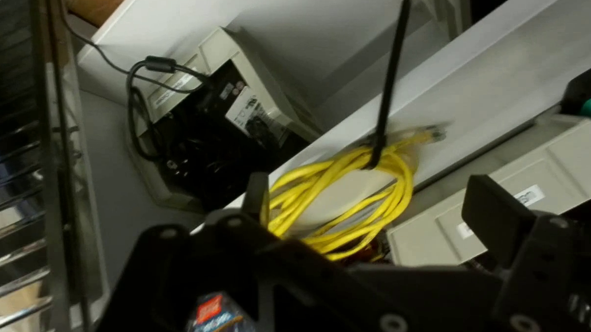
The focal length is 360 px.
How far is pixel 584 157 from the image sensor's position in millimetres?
274

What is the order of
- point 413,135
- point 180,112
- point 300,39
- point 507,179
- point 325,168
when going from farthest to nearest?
point 300,39 → point 180,112 → point 507,179 → point 413,135 → point 325,168

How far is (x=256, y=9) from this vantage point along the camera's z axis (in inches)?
19.58

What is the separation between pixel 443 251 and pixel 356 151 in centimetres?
13.9

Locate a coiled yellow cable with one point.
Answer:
(396, 189)

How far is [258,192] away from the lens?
0.452 ft

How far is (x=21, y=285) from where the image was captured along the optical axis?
316 mm

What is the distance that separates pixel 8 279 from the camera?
1.091 feet

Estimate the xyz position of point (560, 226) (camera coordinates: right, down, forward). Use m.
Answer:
(0.083, 0.019, 0.112)

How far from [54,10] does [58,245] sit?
0.34m

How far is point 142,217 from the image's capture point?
1.485 feet

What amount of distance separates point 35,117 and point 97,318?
0.760ft

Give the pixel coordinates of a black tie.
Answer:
[391,86]

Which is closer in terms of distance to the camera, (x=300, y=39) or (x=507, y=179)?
(x=507, y=179)

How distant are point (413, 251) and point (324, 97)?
45.9 cm

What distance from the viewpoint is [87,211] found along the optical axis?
1.163 ft

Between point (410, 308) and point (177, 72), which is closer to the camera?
point (410, 308)

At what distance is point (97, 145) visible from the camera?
46.5 cm

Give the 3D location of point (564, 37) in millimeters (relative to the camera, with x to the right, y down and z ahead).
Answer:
(171, -82, 229)
